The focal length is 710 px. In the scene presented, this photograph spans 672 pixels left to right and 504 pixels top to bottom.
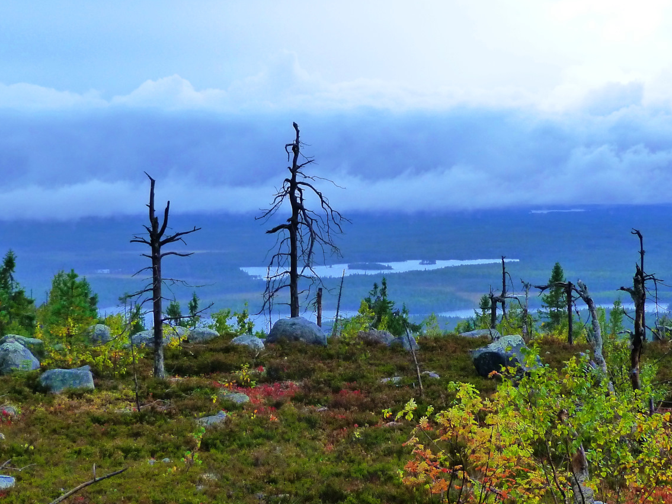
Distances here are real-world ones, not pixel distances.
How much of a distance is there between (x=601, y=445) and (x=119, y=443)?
50.4 ft

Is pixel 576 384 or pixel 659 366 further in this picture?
pixel 659 366

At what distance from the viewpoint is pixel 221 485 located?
769 inches

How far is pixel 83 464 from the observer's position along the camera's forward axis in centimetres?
2098

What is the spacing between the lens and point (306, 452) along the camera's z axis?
2325 centimetres

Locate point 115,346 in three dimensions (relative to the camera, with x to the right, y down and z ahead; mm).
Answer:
(-11301, 4841, 37884)

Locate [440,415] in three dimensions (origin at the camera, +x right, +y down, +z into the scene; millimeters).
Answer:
(2475, 3838, 16740)

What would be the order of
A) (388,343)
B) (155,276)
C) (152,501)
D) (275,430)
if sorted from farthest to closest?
(388,343) → (155,276) → (275,430) → (152,501)

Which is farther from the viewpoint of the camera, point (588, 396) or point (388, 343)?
point (388, 343)

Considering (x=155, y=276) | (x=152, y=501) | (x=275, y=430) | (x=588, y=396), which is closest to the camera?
(x=588, y=396)

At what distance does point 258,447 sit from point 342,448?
274cm

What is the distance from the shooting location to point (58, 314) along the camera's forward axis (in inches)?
2714

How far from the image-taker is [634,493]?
680 inches

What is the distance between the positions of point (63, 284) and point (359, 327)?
40867 mm

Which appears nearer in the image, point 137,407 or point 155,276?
point 137,407

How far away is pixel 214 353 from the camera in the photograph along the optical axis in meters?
38.6

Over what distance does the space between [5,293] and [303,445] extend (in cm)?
6559

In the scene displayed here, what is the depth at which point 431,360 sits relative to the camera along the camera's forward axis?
38.4m

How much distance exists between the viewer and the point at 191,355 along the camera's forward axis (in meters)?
37.9

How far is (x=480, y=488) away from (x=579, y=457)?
3.48 m

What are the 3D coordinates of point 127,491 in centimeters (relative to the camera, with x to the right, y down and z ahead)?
(-501, 580, 1801)

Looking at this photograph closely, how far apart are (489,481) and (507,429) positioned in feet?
12.6

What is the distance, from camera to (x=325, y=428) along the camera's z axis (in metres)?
26.4
